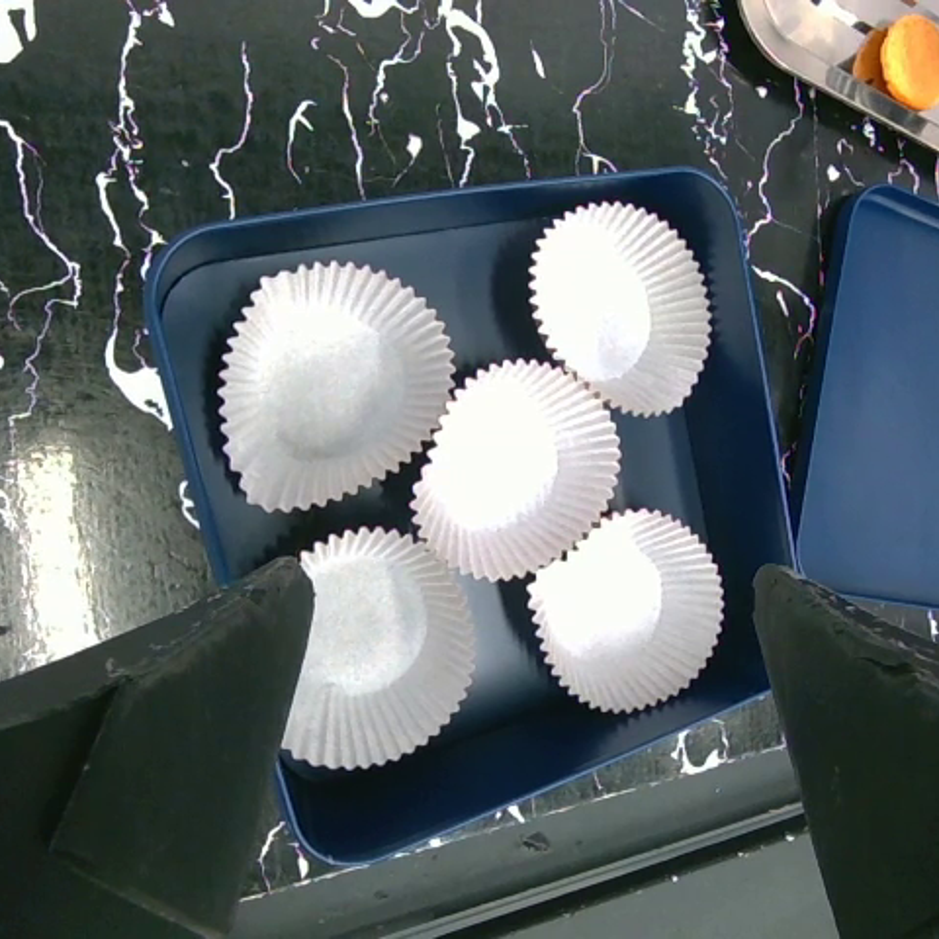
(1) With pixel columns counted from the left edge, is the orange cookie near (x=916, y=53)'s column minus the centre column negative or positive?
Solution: Positive.
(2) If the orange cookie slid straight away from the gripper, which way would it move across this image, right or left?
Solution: Right.
